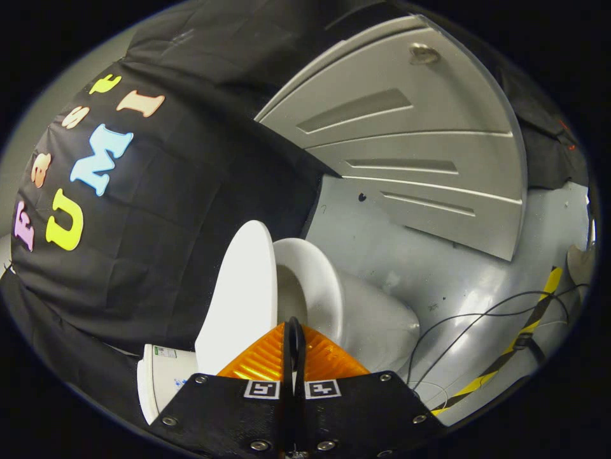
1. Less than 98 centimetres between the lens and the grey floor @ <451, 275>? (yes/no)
yes
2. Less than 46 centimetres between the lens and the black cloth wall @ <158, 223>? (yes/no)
no
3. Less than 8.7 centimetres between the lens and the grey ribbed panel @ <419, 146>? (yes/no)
no
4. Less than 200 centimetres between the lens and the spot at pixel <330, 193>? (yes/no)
yes
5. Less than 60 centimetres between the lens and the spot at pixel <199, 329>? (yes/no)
no
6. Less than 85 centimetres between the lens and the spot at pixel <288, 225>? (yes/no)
no
